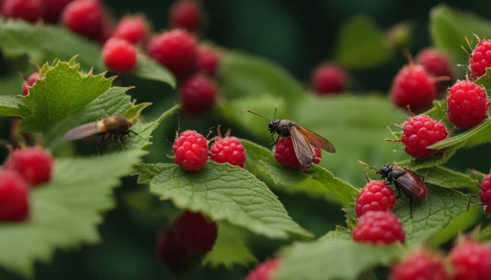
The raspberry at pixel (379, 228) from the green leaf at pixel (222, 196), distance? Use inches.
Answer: 2 inches
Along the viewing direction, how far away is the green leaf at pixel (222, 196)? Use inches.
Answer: 13 inches
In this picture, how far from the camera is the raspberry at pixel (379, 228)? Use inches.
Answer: 12 inches
